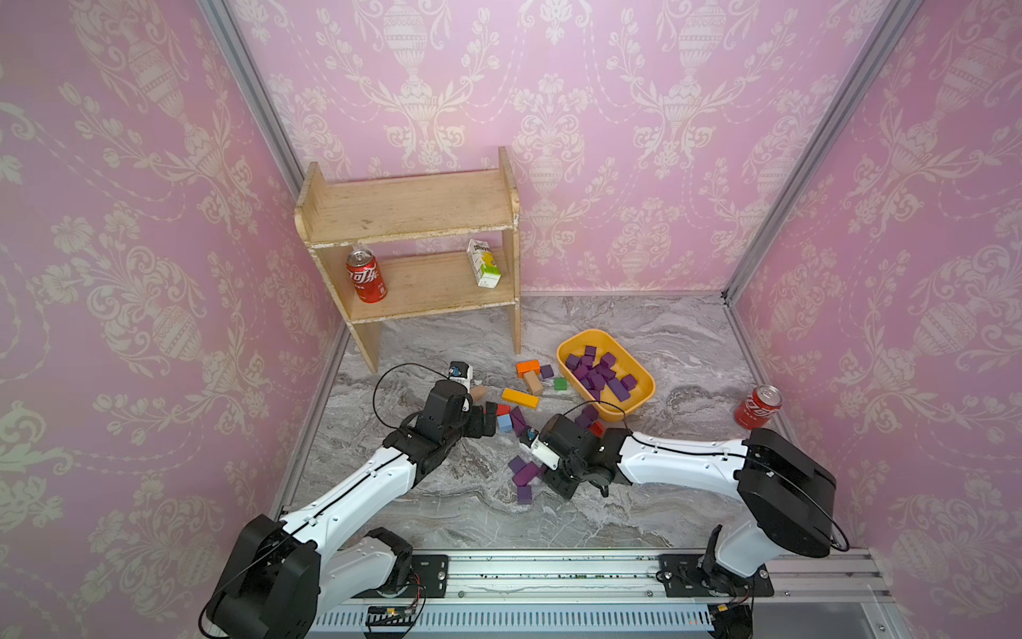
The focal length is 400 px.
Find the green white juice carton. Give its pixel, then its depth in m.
(485, 269), 0.912 m
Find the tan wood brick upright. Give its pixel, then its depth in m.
(532, 379), 1.011 m
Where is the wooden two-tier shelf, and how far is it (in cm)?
(422, 284), 96.0 cm
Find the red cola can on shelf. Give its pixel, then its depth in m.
(369, 281), 0.858 m
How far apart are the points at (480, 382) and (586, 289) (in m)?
0.470
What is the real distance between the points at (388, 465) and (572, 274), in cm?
82.7
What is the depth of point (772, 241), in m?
1.073
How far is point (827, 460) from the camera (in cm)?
88.6
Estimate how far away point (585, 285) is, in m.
1.238
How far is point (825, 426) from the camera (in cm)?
91.4
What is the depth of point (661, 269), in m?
1.190
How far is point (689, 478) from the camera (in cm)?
52.6
